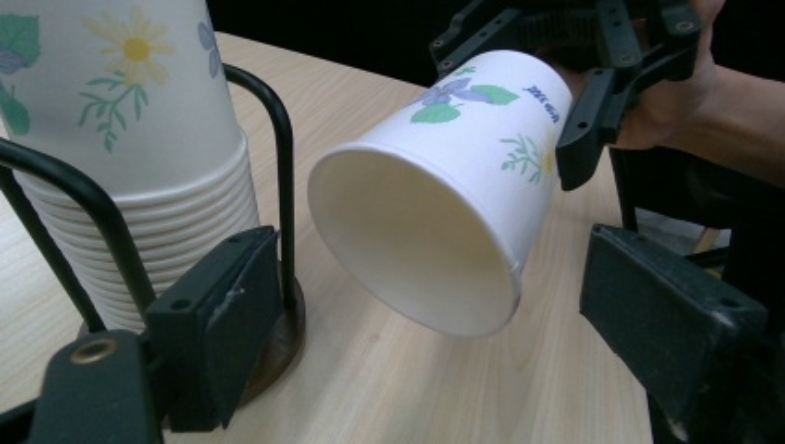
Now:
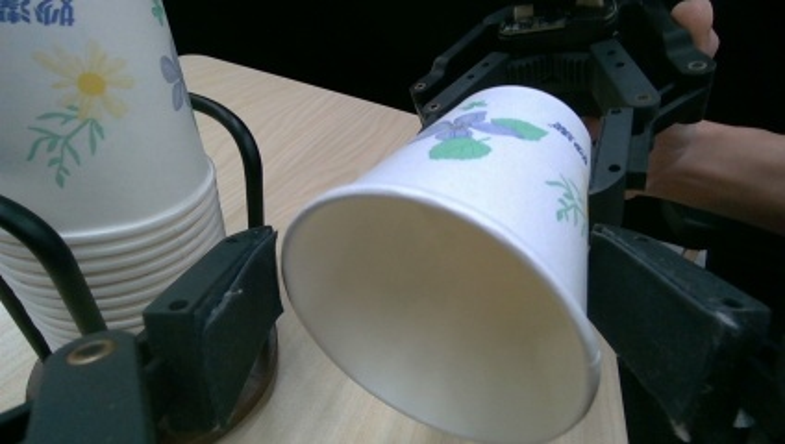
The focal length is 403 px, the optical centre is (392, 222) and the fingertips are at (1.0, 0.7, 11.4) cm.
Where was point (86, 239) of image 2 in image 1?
[133, 203]
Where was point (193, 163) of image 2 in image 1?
[227, 132]
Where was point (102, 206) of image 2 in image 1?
[147, 171]
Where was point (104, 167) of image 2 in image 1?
[148, 132]
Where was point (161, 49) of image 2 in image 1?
[199, 14]
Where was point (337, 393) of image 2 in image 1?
[364, 359]
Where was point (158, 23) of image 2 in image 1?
out of view
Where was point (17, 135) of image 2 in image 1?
[69, 101]
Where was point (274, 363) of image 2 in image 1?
[303, 330]
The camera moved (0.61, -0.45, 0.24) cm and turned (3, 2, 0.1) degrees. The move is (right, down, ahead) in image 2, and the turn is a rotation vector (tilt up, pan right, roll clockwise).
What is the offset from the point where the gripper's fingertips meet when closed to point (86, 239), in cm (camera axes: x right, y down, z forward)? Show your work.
In image 1: (133, 203)
Lens distortion: small
With the camera's turn undone = (133, 203) rotated by (-3, -2, -0.1) degrees = (113, 224)
Disparity in x = 113 - 86 = 27 px
Pixels from centre = 113 - 392 = -279 px
Depth = (focal length · move right - pixels from centre · move ahead) / disparity = (403 · 0.61 - (-279) · 0.24) / 27 = (245.83 - (-66.96)) / 27 = 312.79 / 27 = 11.6 cm
Right of the camera = (x - centre x) · depth / focal length = (86 - 392) · 11.6 / 403 = -8.8 cm
Down from the camera = (y - centre y) · depth / focal length = (239 - 222) · 11.6 / 403 = 0.5 cm
From the fingertips = (right, down, depth) - fingertips = (-8.8, 0.5, 11.6) - (1.0, 0.7, 11.4) = (-9.8, -0.2, 0.2) cm
Between the fingers? no
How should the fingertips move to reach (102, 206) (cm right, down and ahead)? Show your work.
In image 1: (147, 171)
Lens distortion: small
With the camera's turn undone = (147, 171) rotated by (-3, -2, -0.1) degrees = (129, 192)
Disparity in x = 129 - 102 = 27 px
Pixels from centre = 129 - 392 = -263 px
Depth = (focal length · move right - pixels from centre · move ahead) / disparity = (403 · 0.61 - (-263) · 0.24) / 27 = (245.83 - (-63.12)) / 27 = 308.95 / 27 = 11.4 cm
Right of the camera = (x - centre x) · depth / focal length = (102 - 392) · 11.4 / 403 = -8.2 cm
Down from the camera = (y - centre y) · depth / focal length = (206 - 222) · 11.4 / 403 = -0.5 cm
From the fingertips = (right, down, depth) - fingertips = (-8.2, -0.5, 11.4) - (1.0, 0.7, 11.4) = (-9.2, -1.2, 0.0) cm
Between the fingers? no
